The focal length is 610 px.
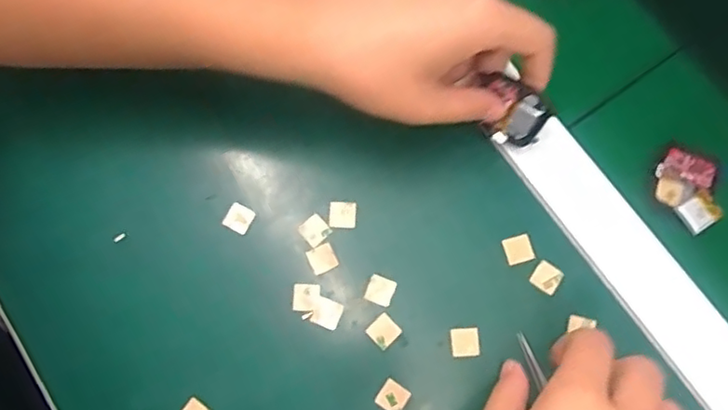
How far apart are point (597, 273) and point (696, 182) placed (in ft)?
0.280

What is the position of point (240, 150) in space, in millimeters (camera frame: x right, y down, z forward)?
(-75, -33, 370)

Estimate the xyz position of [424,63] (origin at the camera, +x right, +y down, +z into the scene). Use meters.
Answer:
(0.030, -0.069, 0.297)

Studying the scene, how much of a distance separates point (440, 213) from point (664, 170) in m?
0.136

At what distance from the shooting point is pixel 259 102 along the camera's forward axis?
0.373 m

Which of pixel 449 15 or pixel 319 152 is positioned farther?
pixel 319 152

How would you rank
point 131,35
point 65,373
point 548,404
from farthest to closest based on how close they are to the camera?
point 65,373
point 131,35
point 548,404

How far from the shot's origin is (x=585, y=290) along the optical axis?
13.84 inches

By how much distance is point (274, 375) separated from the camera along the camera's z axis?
0.343m

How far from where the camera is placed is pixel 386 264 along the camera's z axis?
35.7 cm

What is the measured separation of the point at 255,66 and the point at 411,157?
4.47 inches

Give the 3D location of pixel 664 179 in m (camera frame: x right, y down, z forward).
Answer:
(0.183, -0.016, 0.368)

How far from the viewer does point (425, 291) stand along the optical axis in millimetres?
354

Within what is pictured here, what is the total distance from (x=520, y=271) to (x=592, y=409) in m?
0.107

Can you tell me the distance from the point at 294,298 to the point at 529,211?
148 millimetres

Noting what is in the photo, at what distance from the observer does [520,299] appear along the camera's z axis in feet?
1.153

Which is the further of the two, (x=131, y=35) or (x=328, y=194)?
(x=328, y=194)

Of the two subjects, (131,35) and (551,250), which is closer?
(131,35)

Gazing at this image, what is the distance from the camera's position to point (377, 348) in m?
0.345

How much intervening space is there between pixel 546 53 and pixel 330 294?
17.9 cm

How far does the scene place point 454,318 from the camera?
349 mm

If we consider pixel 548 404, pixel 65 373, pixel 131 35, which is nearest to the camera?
pixel 548 404

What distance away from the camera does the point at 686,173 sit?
0.366 metres
